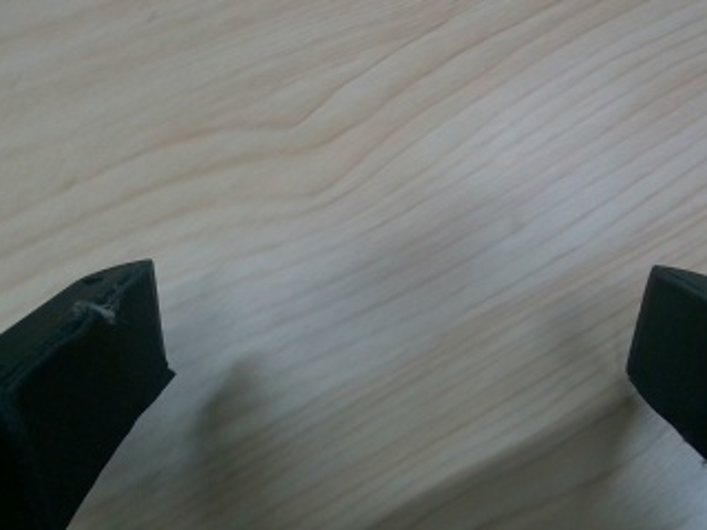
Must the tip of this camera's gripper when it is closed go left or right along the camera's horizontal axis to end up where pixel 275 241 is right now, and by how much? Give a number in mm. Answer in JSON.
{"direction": "left", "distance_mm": 29}

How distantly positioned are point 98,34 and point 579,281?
17.2 centimetres

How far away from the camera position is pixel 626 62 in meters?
0.14

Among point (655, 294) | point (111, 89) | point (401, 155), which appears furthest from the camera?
point (111, 89)

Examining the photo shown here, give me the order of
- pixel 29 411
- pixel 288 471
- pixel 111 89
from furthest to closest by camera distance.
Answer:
pixel 111 89, pixel 288 471, pixel 29 411

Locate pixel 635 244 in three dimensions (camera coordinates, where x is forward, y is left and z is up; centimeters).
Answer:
(11.2, -6.6, 0.5)

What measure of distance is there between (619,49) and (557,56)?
0.058 feet

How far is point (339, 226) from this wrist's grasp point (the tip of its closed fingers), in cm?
2.3

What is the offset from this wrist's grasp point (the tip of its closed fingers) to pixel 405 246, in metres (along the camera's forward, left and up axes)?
(0.005, -0.004, 0.012)

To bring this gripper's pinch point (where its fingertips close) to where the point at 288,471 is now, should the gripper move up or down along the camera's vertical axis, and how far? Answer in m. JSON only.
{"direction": "down", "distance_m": 0.035}

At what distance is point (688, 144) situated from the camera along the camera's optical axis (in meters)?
0.12

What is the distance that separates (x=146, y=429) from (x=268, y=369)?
0.03 meters

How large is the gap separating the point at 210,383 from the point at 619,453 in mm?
87

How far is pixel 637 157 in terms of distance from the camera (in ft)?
0.40

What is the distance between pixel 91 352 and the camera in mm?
69

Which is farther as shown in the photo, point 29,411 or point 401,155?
point 401,155

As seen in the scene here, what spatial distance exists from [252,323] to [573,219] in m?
0.08

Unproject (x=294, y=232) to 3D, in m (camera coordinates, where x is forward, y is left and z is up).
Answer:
(0.123, 0.015, 0.008)

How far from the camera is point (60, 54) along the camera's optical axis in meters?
0.16

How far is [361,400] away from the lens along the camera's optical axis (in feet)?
0.34

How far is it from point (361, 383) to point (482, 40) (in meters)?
0.11

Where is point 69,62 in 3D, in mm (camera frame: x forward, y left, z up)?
(159, 95, 68)

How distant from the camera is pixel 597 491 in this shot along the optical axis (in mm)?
92

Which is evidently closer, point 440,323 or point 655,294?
point 655,294

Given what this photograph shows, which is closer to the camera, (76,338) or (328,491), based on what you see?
(76,338)

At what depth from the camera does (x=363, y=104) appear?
139 millimetres

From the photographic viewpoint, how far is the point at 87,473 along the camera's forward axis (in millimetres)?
68
